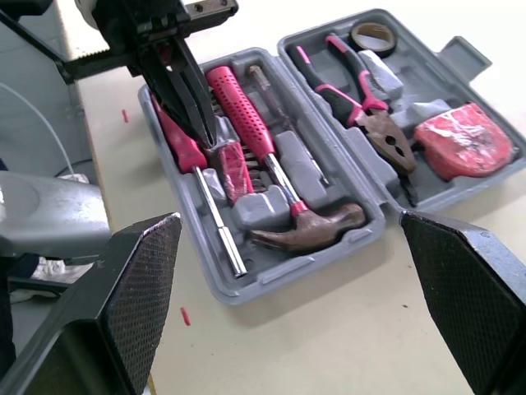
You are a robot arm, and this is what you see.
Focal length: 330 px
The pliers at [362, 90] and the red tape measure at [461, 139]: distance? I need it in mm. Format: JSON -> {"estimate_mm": 84}
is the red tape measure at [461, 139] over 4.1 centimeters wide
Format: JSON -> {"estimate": true}
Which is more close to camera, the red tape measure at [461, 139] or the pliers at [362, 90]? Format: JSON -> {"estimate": "red tape measure"}
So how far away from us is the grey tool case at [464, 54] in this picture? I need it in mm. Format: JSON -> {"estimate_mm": 259}
